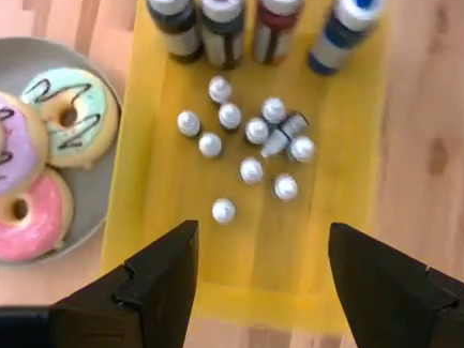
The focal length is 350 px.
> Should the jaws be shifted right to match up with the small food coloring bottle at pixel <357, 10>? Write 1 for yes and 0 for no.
1
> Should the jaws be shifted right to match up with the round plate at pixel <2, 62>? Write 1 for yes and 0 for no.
0
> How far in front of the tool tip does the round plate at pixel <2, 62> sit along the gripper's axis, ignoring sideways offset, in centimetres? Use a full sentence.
Moving straight along its axis, the tool tip reaches the level of the round plate at pixel <2, 62> after 22.1 centimetres.
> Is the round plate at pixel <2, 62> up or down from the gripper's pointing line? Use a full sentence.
In the tool frame, pointing straight at the round plate at pixel <2, 62> requires the gripper to move up.
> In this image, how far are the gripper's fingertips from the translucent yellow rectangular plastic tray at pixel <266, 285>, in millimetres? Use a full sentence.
Distance from the claw tips to the translucent yellow rectangular plastic tray at pixel <266, 285> is estimated at 207 millimetres.
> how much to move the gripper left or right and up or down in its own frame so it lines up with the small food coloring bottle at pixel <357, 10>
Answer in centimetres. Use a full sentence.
The alignment correction needed for the small food coloring bottle at pixel <357, 10> in the tool frame is 6.4 centimetres to the right and 8.2 centimetres up.
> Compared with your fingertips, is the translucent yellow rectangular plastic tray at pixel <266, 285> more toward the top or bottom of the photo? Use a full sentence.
The translucent yellow rectangular plastic tray at pixel <266, 285> is closer to the bottom edge than the fingertips.
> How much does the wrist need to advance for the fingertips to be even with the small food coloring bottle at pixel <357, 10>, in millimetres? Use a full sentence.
Along the gripper's pointing direction, the small food coloring bottle at pixel <357, 10> lies ahead of the fingertips by 147 millimetres.
